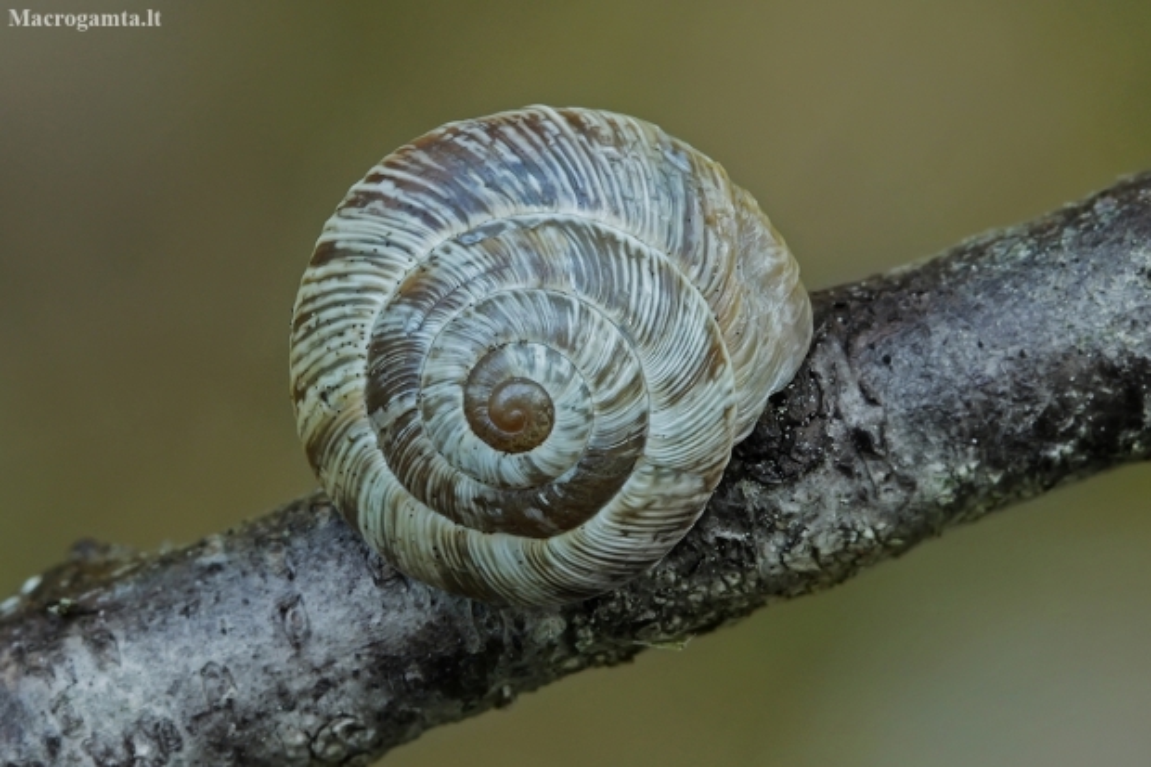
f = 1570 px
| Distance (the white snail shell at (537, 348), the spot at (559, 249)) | 0.2 cm. |
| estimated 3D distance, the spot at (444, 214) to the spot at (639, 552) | 0.8 cm. |
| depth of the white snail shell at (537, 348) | 3.1 cm. |
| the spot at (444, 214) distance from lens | 3.2 cm. |
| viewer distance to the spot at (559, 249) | 3.2 cm. |
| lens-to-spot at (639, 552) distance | 3.3 cm. |
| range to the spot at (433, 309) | 3.2 cm. |
